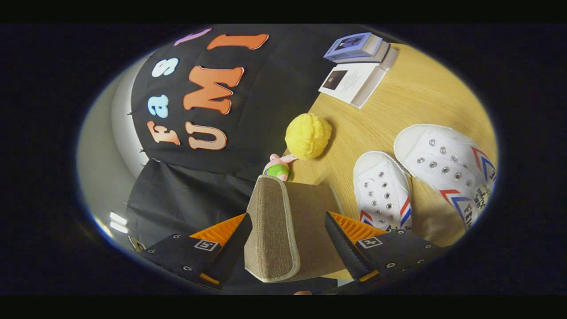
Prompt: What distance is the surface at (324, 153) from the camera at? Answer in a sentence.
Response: In this image, the depth of the surface at (324, 153) is roughly 39 cm.

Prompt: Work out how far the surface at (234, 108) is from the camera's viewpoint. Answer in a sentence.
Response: The camera sees the surface at (234, 108) at a depth of 70 cm.

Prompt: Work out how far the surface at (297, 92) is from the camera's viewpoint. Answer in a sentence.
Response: The camera depth at the surface at (297, 92) is 65 cm.

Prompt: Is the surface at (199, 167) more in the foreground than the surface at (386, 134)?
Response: No

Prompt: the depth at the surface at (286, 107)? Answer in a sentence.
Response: From the viewpoint of this photo, the surface at (286, 107) is 72 cm away.

